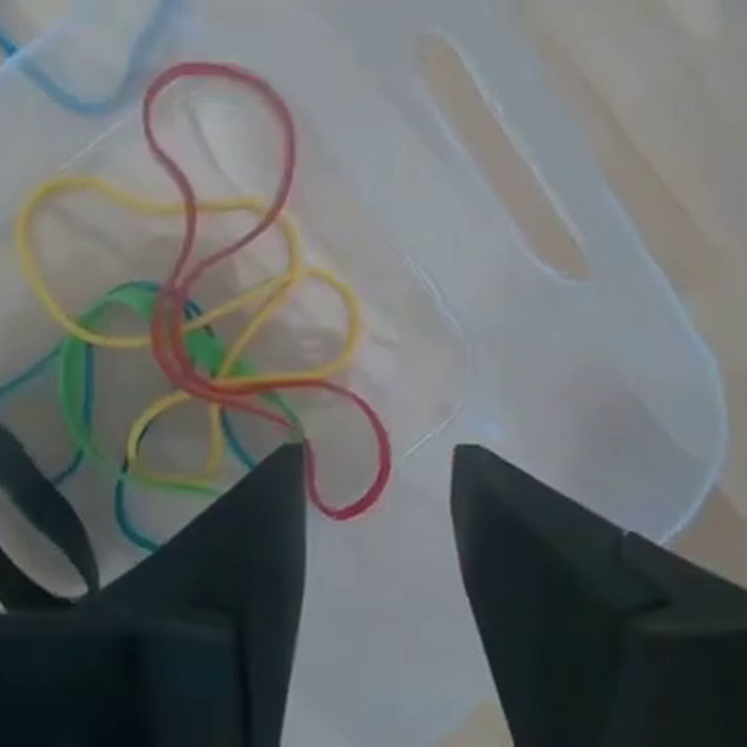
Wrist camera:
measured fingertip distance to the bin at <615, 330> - 131 mm
